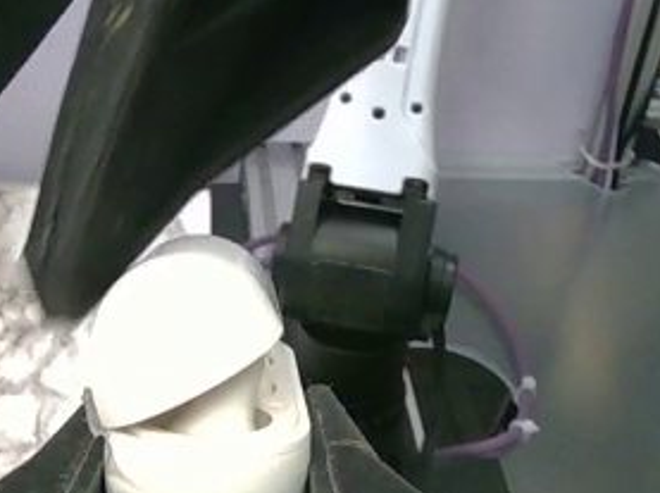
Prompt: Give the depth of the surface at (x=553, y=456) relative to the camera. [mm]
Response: Close to 529 mm.

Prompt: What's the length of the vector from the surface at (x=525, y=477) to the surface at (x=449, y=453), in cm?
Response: The distance is about 4.3 cm.

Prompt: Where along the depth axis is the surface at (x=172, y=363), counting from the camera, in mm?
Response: About 104 mm.

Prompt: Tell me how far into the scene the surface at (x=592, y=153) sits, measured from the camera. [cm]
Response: 79.2 cm.

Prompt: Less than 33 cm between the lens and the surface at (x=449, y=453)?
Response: nope

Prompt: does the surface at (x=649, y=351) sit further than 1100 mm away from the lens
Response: nope

